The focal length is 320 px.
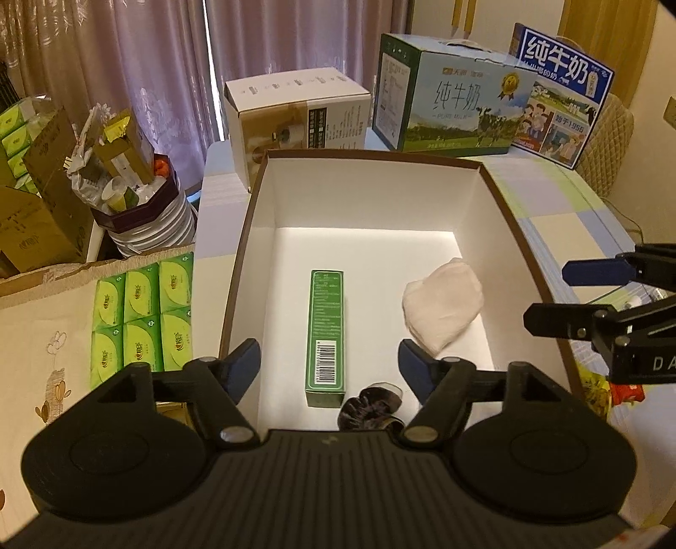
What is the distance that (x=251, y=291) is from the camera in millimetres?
246

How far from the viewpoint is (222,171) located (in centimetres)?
45.1

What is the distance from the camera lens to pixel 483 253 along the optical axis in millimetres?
311

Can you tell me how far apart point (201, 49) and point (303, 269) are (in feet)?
3.63

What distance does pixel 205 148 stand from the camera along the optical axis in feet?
4.23

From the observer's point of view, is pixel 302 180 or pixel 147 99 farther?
pixel 147 99

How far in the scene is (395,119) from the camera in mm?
452

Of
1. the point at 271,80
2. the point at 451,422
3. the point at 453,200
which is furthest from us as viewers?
the point at 271,80

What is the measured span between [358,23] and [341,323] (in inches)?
49.75

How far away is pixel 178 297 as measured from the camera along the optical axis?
1.679 ft

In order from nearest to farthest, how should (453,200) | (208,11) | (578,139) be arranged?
1. (453,200)
2. (578,139)
3. (208,11)

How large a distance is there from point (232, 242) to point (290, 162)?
124 millimetres

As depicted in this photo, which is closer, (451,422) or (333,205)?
(451,422)

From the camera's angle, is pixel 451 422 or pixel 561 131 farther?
pixel 561 131

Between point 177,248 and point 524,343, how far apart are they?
66.5 cm

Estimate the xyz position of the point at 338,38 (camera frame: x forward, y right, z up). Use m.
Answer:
(1.033, 0.031, 0.932)

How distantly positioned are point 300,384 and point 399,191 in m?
0.23

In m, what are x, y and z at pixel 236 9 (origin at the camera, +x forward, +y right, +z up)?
(0.854, -0.355, 0.977)

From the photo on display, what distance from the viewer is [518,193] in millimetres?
459

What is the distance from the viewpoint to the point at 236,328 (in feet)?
0.65

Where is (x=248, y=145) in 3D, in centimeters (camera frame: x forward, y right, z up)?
(35.5, -10.0, 14.9)

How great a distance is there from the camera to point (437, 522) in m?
0.04

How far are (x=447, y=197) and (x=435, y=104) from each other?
0.17 metres
